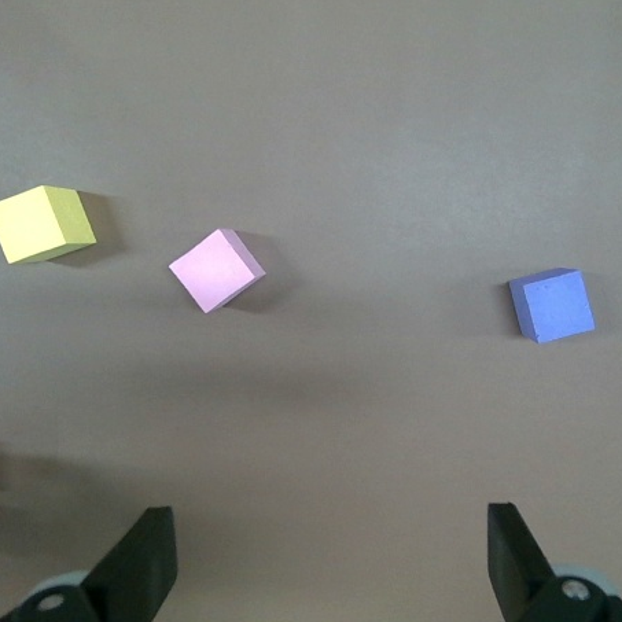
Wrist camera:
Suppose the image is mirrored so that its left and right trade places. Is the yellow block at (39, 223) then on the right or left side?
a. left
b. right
b
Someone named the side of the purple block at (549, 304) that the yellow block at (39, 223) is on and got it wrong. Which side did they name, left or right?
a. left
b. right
b
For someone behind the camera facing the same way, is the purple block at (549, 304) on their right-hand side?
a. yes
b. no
a
